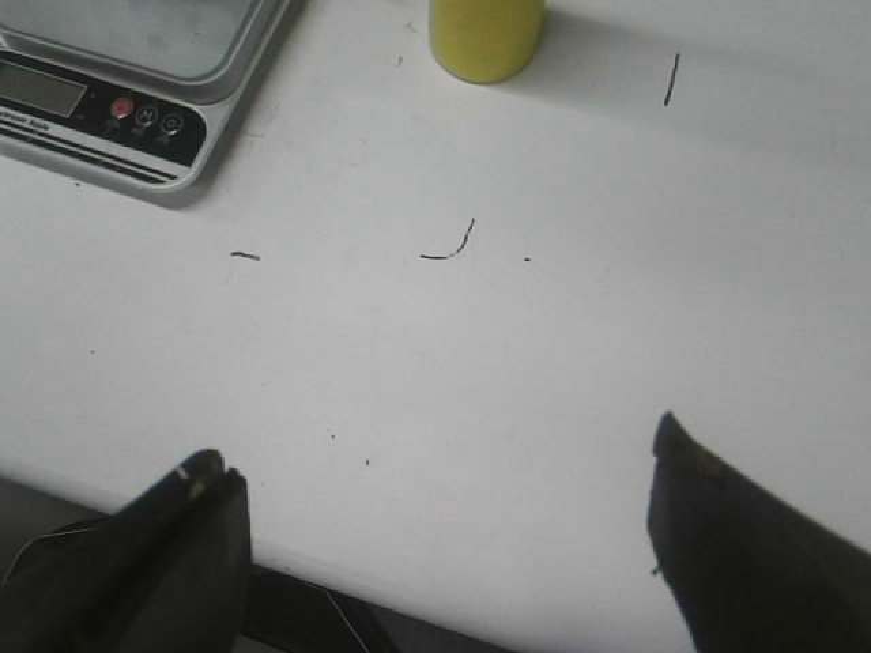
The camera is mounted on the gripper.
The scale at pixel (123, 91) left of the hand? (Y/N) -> Y.
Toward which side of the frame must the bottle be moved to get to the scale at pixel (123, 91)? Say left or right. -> Left.
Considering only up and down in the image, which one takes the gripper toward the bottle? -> Up.
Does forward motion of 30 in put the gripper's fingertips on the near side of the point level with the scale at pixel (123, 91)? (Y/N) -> N.
